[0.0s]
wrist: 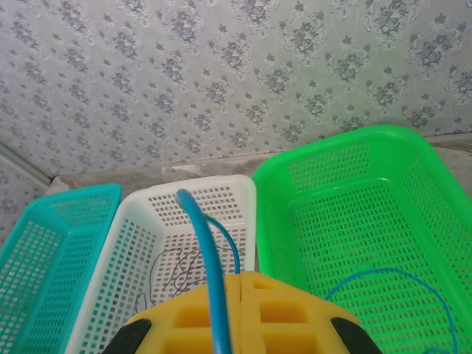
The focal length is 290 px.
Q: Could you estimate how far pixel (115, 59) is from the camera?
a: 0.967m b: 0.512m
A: b
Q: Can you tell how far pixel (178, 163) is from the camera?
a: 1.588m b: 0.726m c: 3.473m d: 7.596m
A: b
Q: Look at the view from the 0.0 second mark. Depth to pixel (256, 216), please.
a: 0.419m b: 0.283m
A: a
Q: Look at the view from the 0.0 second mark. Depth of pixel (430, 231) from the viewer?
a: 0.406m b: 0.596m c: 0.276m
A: a
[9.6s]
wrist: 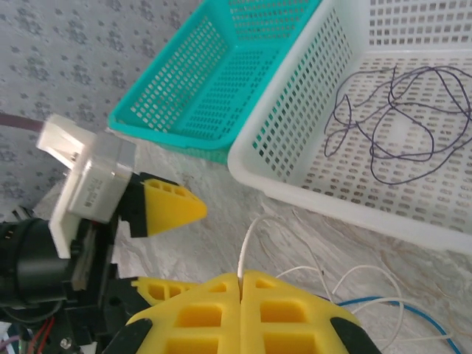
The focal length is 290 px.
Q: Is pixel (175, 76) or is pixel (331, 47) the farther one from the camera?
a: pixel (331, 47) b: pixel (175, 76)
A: b
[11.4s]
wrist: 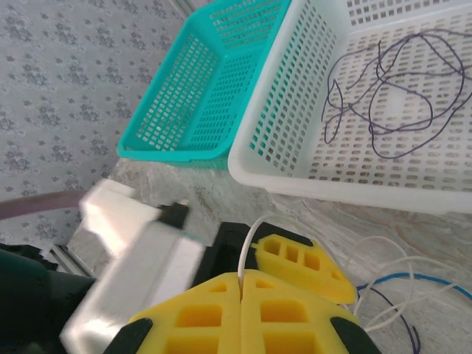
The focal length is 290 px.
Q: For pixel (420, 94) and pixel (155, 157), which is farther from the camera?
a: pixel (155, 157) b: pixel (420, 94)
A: a
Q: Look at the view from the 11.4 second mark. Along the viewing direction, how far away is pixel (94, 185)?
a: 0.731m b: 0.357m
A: a
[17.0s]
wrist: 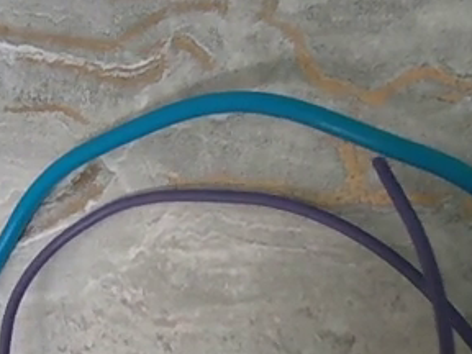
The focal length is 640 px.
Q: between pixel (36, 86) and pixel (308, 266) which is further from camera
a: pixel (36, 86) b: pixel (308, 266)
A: a
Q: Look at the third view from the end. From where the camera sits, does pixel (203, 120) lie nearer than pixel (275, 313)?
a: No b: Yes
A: a
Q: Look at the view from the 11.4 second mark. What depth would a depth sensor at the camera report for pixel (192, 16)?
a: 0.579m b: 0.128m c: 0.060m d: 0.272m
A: a
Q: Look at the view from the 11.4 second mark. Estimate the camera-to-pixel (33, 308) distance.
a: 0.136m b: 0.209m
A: a
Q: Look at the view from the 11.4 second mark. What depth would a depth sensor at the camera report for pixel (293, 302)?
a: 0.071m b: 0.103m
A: a
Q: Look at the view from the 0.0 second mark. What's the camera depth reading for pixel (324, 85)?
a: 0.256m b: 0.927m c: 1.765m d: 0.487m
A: d
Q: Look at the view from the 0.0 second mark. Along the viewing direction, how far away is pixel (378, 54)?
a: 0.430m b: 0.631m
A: a
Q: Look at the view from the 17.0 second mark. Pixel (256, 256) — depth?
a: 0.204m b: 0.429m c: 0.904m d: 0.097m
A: d
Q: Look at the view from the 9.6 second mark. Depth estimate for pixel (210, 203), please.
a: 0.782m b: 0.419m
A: b
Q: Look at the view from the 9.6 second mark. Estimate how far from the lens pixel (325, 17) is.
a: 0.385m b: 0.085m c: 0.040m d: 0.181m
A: a
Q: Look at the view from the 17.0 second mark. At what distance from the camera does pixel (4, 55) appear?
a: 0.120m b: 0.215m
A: a
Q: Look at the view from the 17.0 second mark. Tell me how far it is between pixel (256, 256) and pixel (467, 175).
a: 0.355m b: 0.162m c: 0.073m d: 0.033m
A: d
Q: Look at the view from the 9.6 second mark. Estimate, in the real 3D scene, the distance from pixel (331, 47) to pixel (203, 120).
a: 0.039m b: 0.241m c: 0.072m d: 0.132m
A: b
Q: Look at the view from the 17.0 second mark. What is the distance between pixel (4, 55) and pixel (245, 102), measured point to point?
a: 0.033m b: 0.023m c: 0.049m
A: c
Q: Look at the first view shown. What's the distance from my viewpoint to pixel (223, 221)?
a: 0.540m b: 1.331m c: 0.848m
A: a
